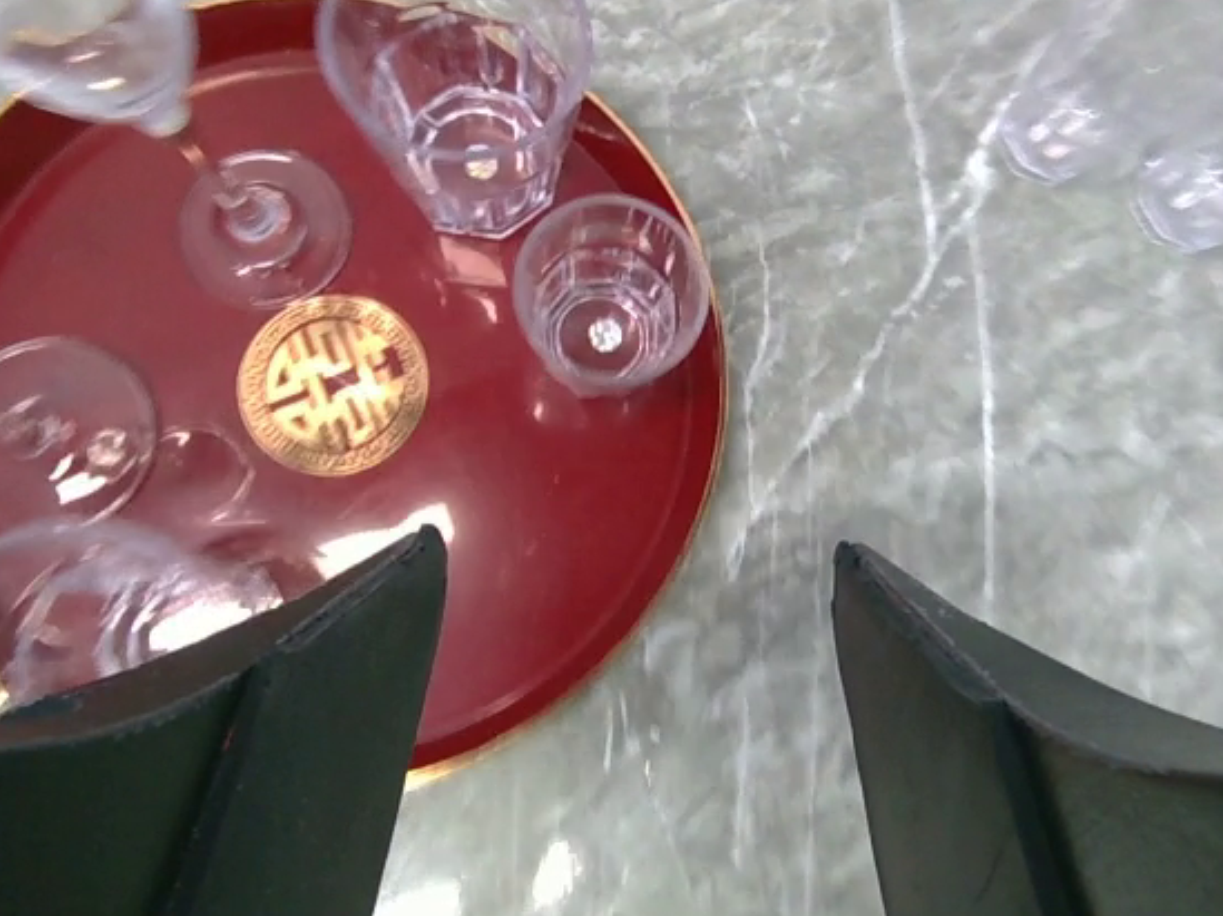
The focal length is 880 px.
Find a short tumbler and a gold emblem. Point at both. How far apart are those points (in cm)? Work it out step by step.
Short tumbler: pixel (611, 293), depth ≈ 35.3 cm
Gold emblem: pixel (330, 382), depth ≈ 33.8 cm
Gap in the image plane ≈ 11.4 cm
Depth gap = 35.3 - 33.8 = 1.5 cm
Straight-line distance = sqrt(gap in the image plane^2 + depth gap^2) = sqrt(11.4^2 + 1.5^2) = 11.5 cm
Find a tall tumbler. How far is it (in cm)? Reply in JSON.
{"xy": [473, 81], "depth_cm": 35.2}
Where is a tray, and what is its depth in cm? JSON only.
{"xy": [564, 513], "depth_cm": 34.4}
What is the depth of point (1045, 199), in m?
0.396
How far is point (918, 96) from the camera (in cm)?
39.4
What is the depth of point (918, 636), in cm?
9.9
